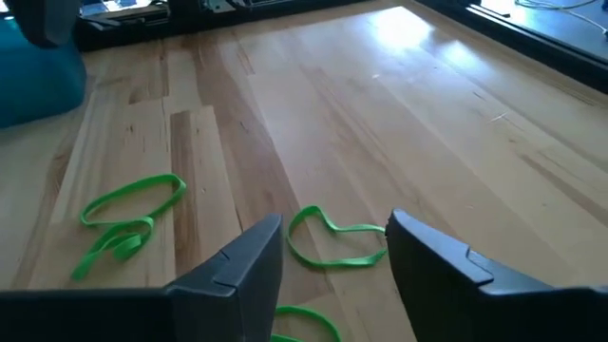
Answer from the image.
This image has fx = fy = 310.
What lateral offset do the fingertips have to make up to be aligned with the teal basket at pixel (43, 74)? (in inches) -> Left by 11 inches.
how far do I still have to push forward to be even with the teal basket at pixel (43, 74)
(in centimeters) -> 22 centimeters.
